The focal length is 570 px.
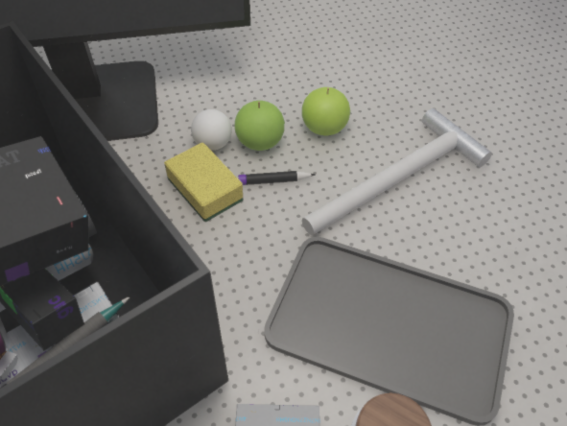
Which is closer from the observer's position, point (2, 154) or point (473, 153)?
point (2, 154)

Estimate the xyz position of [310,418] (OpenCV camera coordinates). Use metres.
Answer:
(0.026, 0.201, 0.553)

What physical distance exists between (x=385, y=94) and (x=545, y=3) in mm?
419

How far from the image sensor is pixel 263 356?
621mm

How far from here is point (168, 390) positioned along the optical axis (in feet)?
1.72

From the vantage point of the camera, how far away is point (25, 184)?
1.570 feet

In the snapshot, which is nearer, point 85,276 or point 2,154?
point 2,154

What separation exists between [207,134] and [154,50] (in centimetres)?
27.0

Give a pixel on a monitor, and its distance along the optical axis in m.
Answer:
(107,17), 0.755 m

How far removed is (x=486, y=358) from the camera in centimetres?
62.0

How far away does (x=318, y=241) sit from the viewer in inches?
27.76

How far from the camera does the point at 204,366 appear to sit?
54.1 centimetres

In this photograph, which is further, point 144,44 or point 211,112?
point 144,44

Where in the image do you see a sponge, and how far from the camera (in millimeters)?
[204,181], 728 millimeters

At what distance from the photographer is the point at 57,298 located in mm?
514

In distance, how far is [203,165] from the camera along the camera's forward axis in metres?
0.74

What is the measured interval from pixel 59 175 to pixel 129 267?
0.713 ft

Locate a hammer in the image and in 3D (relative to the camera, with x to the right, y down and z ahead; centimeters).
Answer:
(401, 170), at (15.8, -5.7, 76.0)

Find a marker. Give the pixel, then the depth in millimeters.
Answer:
[272, 177], 764 millimeters

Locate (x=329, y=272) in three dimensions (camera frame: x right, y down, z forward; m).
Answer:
(0.056, 0.071, 0.685)

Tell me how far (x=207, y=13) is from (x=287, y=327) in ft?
1.44
